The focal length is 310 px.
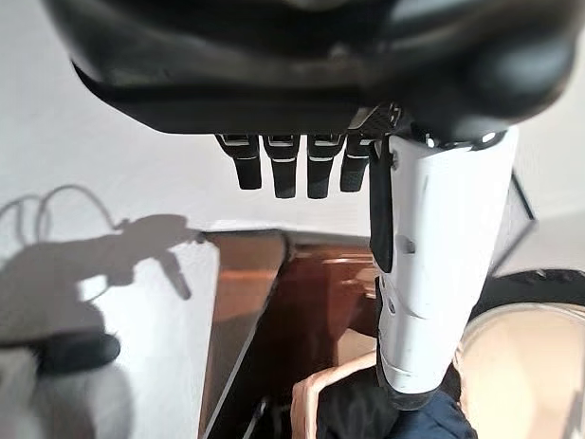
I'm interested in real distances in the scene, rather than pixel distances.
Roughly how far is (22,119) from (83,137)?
3.30 inches

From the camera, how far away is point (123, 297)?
1.813 ft

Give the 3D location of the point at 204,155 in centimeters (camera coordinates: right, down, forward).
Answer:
(-18.7, -13.7, 66.0)

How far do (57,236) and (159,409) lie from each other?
34.5 cm

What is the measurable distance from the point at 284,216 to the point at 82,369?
1.539 ft

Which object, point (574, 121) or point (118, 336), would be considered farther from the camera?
point (574, 121)

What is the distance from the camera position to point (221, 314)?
0.639m

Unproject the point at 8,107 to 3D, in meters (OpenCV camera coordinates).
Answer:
(-0.450, -0.178, 0.499)

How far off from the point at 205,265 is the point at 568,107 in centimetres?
140.3

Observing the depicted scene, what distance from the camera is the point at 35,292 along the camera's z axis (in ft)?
1.612

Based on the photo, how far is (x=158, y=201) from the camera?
1.971 ft

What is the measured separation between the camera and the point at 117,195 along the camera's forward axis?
0.564m

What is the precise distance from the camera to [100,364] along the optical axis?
525 millimetres

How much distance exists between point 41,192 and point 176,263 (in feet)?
0.792

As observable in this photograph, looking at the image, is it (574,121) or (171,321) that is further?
(574,121)

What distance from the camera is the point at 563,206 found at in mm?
1309

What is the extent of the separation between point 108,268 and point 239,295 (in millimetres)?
248

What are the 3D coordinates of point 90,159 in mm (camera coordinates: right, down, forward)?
(-353, -105, 550)

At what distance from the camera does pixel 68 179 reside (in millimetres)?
530

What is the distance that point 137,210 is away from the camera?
1.901 ft
